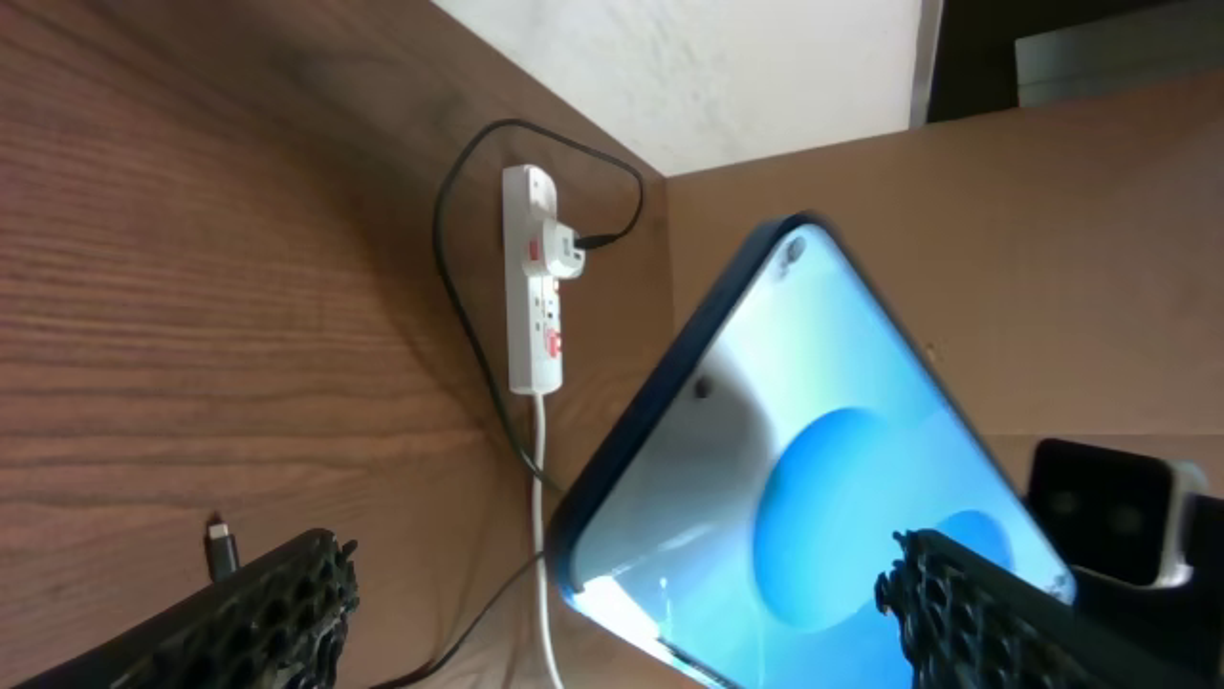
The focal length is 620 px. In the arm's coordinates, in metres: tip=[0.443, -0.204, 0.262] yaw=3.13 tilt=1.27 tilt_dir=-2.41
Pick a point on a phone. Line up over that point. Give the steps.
Phone: pixel (792, 448)
Going straight down, the gripper lands at: (610, 565)
Gap right in the image ≈ 0.020 m
Gap up in the image ≈ 0.018 m
Image right, in the arm's axes = (cos(yaw), sin(yaw)) = (cos(3.13), sin(3.13)) = (-1.000, 0.012)
Image up, in the arm's axes = (-sin(yaw), cos(yaw)) = (-0.012, -1.000)
Move = gap right × image right + gap up × image up = 0.020 × (-1.000, 0.012) + 0.018 × (-0.012, -1.000) = (-0.020, -0.018) m
Target = tip + move = (0.443, -0.204) + (-0.020, -0.018) = (0.423, -0.222) m
Length of the move = √((-0.020)² + (-0.018)²) = 0.027 m
Already lined up (within 0.02 m)? 0.027 ≥ 0.02, so no
